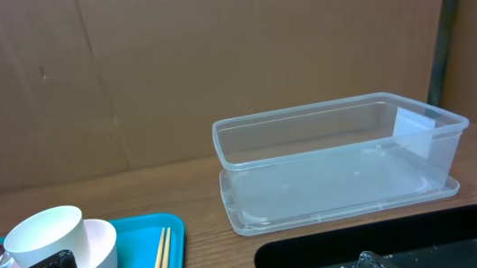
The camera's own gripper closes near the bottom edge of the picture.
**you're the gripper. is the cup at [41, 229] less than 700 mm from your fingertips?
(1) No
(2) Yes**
2

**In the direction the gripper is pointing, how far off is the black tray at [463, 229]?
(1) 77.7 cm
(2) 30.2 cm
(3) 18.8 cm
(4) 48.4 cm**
3

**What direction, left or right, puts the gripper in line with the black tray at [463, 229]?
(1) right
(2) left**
1

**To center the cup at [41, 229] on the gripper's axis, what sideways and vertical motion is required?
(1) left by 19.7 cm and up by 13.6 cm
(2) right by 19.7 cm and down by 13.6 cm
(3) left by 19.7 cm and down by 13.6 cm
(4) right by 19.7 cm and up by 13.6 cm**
3

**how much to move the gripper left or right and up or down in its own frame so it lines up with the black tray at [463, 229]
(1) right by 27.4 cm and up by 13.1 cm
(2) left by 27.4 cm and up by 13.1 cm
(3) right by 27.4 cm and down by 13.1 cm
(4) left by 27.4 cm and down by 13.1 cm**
3

